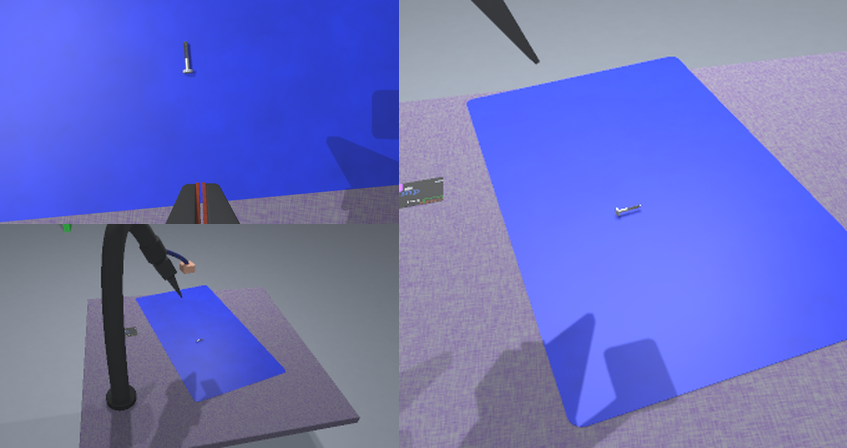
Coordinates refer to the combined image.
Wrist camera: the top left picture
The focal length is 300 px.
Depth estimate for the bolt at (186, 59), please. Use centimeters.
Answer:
28.4 cm
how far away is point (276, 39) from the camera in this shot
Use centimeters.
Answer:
30.1 cm
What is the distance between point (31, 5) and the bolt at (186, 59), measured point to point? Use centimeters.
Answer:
15.2 cm
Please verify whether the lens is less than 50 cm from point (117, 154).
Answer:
yep
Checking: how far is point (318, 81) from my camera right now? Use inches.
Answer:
12.0 in
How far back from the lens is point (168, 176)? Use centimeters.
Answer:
28.8 cm
